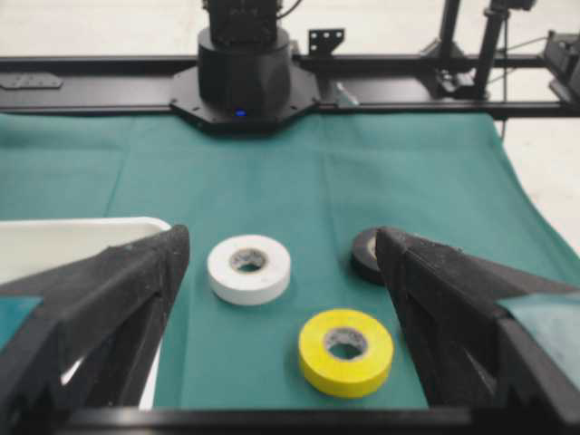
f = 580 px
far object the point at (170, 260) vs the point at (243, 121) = The point at (243, 121).
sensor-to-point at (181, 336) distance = 48 cm.
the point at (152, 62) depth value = 89 cm.
